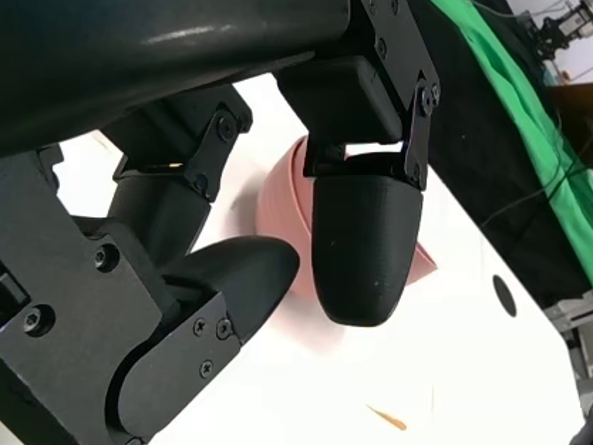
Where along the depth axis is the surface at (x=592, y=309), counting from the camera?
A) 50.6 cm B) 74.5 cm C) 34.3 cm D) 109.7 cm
D
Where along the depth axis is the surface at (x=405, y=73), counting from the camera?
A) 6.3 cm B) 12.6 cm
B
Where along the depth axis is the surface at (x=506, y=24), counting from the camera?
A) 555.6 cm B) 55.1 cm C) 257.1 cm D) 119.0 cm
D
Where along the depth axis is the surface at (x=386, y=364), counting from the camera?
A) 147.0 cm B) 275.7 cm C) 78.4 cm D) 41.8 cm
D
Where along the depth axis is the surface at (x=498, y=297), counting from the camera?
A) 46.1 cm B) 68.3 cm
B
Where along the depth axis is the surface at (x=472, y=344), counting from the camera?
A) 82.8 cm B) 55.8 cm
B
